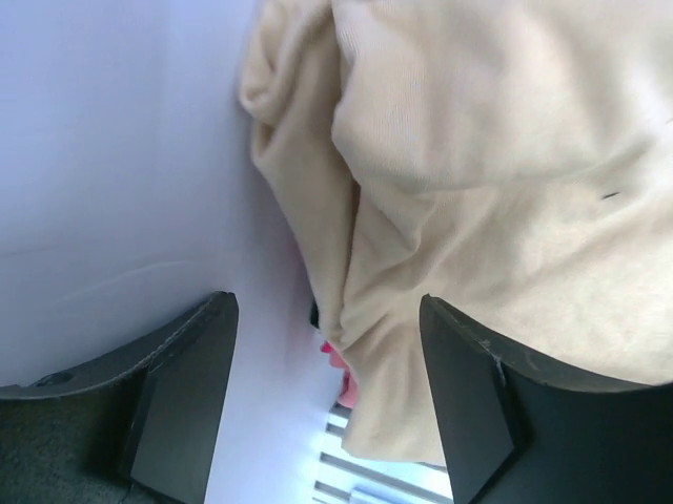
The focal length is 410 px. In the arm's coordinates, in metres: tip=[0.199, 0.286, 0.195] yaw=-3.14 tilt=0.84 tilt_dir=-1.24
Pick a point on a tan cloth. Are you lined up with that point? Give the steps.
Tan cloth: at (445, 144)
Where the gripper would land if lowered vertically: (329, 304)
Gap right in the picture: about 0.041 m
Gap up in the picture: about 0.051 m
Picture right, in the arm's axes = (cos(yaw), sin(yaw)) = (cos(-3.14), sin(-3.14)) = (-1.000, -0.002)
Picture up, in the arm's axes = (-sin(yaw), cos(yaw)) = (0.002, -1.000)
Move = gap right * picture right + gap up * picture up = 0.041 * (-1.000, -0.002) + 0.051 * (0.002, -1.000) = (-0.041, -0.051) m
Target = tip + move = (0.199, 0.286) + (-0.041, -0.051) = (0.158, 0.235) m
Distance to move = sqrt((-0.041)^2 + (-0.051)^2) = 0.065 m
Lined up (within 0.02 m)? 0.065 >= 0.02, so no
